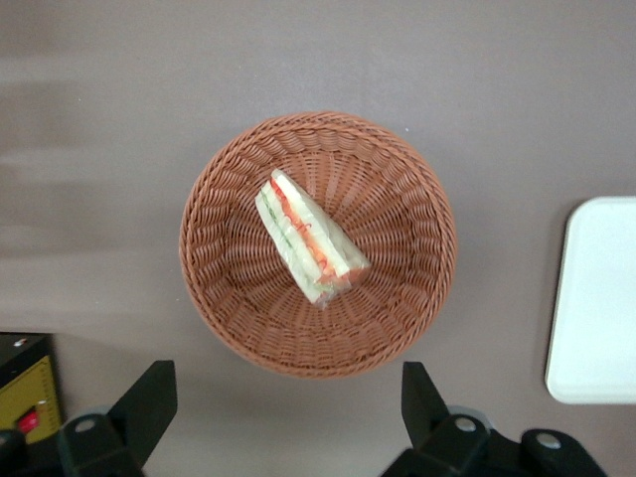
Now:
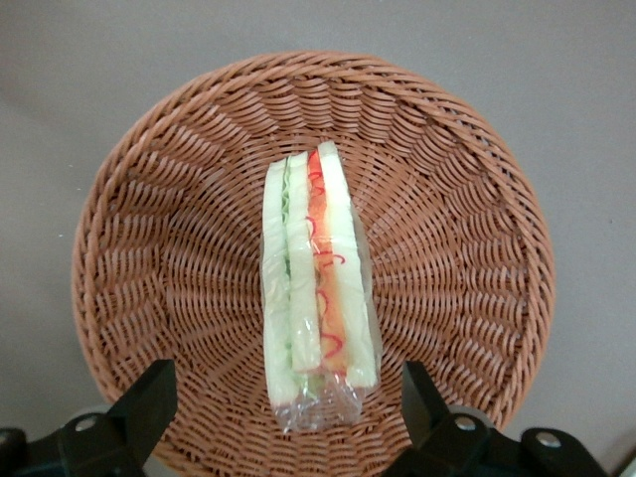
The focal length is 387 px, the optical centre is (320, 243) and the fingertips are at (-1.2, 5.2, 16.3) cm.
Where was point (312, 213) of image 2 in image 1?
[286, 211]
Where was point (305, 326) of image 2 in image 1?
[308, 263]
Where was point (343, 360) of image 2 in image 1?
[330, 267]
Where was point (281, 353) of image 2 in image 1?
[304, 280]
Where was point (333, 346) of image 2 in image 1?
[323, 264]
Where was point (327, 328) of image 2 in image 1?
[318, 258]
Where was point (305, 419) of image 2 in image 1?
[329, 299]
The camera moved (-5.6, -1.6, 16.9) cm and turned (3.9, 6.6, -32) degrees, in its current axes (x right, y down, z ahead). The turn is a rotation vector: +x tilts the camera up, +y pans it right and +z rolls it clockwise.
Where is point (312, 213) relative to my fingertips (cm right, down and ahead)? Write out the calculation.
Match in image 1: (286, 211)
Lens distortion: small
With the camera's turn undone = (286, 211) rotated by (-3.9, -6.6, 32) degrees = (258, 210)
Shift in x = 258 - 312 = -54 px
Pixels from centre = 258 - 320 = -62 px
Depth = (focal length * move right - pixels from centre * move ahead) / shift = (387 * (-5.6) - (-62) * 16.9) / (-54) = (-2167.2 - (-1047.8)) / (-54) = -1119.4 / (-54) = 20.7 cm
Right of the camera = (x - centre x) * depth / focal length = (312 - 320) * 20.7 / 387 = -0.4 cm
Down from the camera = (y - centre y) * depth / focal length = (213 - 243) * 20.7 / 387 = -1.6 cm
From the fingertips = (right, down, depth) - fingertips = (-0.4, -1.6, 20.7) - (-1.2, 5.2, 16.3) = (0.8, -6.8, 4.4) cm
Would closing now pinch that exact spot? no
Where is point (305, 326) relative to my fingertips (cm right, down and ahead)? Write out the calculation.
Match in image 1: (308, 263)
Lens distortion: small
With the camera's turn undone = (308, 263) rotated by (-3.9, -6.6, 32) degrees = (249, 267)
Shift in y = 267 - 326 = -59 px
Pixels from centre = 267 - 243 = 24 px
Depth = (focal length * move down - pixels from centre * move ahead) / shift = (387 * (-1.6) - 24 * 16.9) / (-59) = (-619.2 - 405.6) / (-59) = -1024.8 / (-59) = 17.4 cm
Right of the camera = (x - centre x) * depth / focal length = (305 - 320) * 17.4 / 387 = -0.7 cm
Down from the camera = (y - centre y) * depth / focal length = (326 - 243) * 17.4 / 387 = 3.7 cm
From the fingertips = (right, down, depth) - fingertips = (-0.7, 3.7, 17.4) - (-1.2, 5.2, 16.3) = (0.5, -1.5, 1.1) cm
Would closing now pinch that exact spot? maybe
